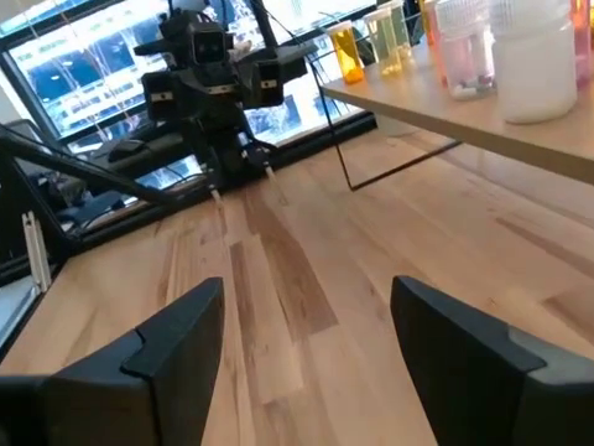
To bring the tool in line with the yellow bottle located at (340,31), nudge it right.
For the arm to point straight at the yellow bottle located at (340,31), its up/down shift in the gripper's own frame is 0.100 m up.
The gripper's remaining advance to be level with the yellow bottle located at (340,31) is 0.391 m.
